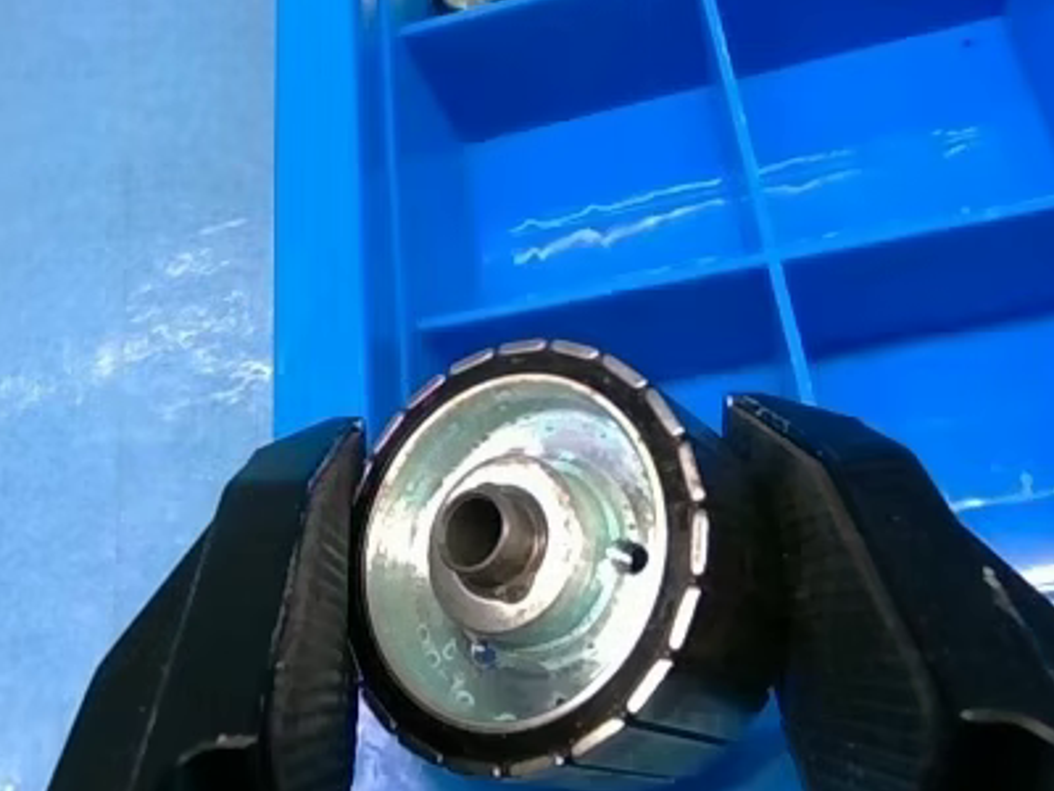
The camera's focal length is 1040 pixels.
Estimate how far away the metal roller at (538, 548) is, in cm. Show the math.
Real size ≈ 4.0 cm
Endpoints: (500, 348), (585, 786)
Size in the image = √((585 − 500)² + (786 − 348)²) = 446 px
Distance from the camera = focal length × real size ÷ size in the image = 1040 × 4.0 ÷ 446 = 9.3 cm
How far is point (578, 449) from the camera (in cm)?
9.6
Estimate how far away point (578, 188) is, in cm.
18.6
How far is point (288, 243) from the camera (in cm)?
13.2
